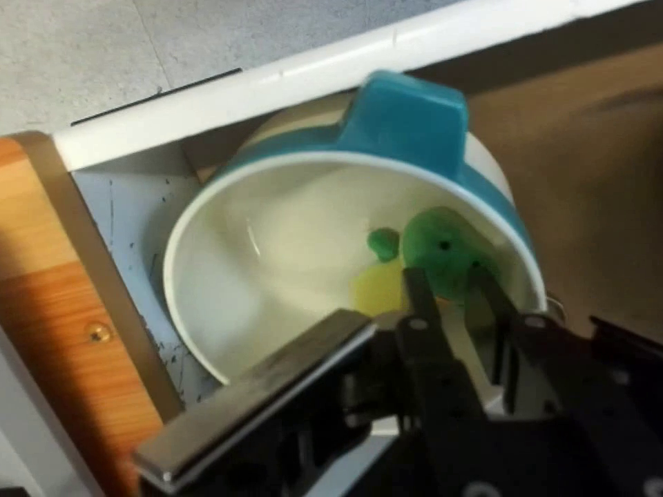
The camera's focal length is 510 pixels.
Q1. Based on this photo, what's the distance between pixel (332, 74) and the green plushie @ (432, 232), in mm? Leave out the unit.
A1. 66

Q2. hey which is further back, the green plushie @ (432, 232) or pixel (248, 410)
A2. green plushie @ (432, 232)

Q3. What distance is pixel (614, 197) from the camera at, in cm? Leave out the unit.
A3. 20.3

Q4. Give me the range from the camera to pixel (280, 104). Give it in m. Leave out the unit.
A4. 0.134

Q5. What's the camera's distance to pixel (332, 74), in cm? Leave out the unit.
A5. 12.9

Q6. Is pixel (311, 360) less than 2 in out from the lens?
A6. No.

